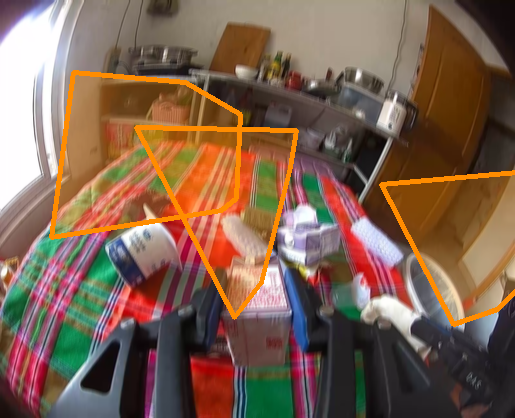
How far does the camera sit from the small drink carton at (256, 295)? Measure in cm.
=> 9.7 centimeters
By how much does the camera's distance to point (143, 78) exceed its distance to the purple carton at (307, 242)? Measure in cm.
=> 49.3 centimeters
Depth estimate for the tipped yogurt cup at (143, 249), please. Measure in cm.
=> 15.6 centimeters
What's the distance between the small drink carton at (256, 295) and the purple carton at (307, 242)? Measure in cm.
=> 12.3 centimeters
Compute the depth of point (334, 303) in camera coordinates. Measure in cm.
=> 21.0 centimeters
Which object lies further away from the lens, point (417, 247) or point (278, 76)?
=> point (417, 247)
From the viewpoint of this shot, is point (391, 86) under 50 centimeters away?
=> no
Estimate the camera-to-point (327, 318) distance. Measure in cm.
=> 6.8 centimeters
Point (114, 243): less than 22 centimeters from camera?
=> yes
